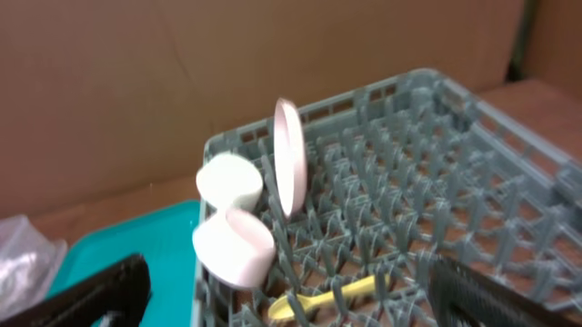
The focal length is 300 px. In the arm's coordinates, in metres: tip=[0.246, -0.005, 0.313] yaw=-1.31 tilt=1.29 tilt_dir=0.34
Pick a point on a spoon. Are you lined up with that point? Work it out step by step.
Spoon: at (360, 287)
Going straight down, the gripper lands: below the image
Gap right in the image ~ 0.018 m
Gap up in the image ~ 0.126 m
Image right, in the arm's axes = (cos(yaw), sin(yaw)) = (cos(-1.31), sin(-1.31)) = (0.258, -0.966)
Image up, in the arm's axes = (-sin(yaw), cos(yaw)) = (0.966, 0.258)
Move = gap right * image right + gap up * image up = 0.018 * (0.258, -0.966) + 0.126 * (0.966, 0.258) = (0.126, 0.015) m
New position = tip + move = (0.246, -0.005) + (0.126, 0.015) = (0.372, 0.010) m
Length of the move = sqrt(0.126**2 + 0.015**2) = 0.127 m
Lined up (within 0.02 m)? 0.127 >= 0.02, so no
